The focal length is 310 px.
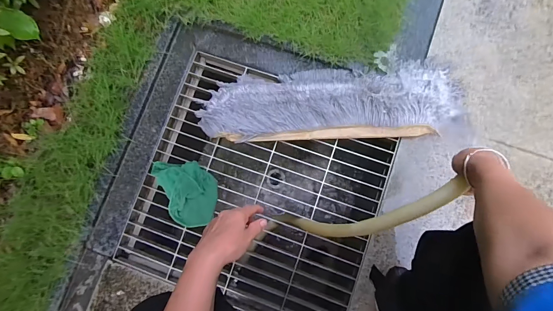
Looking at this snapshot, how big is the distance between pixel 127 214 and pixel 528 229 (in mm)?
806

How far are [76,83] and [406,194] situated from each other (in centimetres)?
90.0

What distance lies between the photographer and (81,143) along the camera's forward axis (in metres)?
0.773

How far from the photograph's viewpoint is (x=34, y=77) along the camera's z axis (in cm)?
79.2

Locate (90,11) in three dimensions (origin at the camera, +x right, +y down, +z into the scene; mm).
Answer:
(-511, -395, 846)

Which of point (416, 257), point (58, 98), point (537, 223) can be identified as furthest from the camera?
point (58, 98)

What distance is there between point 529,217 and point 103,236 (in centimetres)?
86.3

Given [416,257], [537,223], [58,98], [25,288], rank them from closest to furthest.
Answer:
[537,223] → [416,257] → [25,288] → [58,98]

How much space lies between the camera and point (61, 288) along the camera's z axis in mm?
750

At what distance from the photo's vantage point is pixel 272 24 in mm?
803

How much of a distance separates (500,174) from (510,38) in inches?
23.62

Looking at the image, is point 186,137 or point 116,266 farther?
point 186,137

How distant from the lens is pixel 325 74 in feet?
2.665

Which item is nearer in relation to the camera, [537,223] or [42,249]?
[537,223]

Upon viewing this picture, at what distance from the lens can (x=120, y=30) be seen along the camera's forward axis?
2.550 ft

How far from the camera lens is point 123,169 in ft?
2.672

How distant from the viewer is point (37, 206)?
747 millimetres

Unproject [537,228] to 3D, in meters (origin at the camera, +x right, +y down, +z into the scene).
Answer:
(0.256, 0.071, 0.302)

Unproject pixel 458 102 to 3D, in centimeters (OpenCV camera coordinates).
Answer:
(43.8, -12.9, 74.1)

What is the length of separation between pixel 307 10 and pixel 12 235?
36.81 inches

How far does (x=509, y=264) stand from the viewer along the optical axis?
292 mm

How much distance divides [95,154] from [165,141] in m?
0.169

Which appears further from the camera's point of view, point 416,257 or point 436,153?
point 436,153
